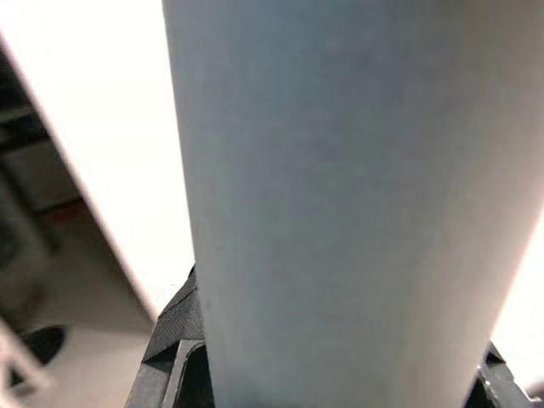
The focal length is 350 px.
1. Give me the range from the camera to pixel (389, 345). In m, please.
About 0.067 metres.
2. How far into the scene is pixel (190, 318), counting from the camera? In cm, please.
Its depth is about 7.3 centimetres.
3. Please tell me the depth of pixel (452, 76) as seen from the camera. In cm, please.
I'd say 5.4 centimetres.
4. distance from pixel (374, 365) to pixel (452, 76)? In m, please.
0.055 metres
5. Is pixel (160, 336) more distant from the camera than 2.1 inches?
Yes.
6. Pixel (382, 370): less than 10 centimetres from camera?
Yes.
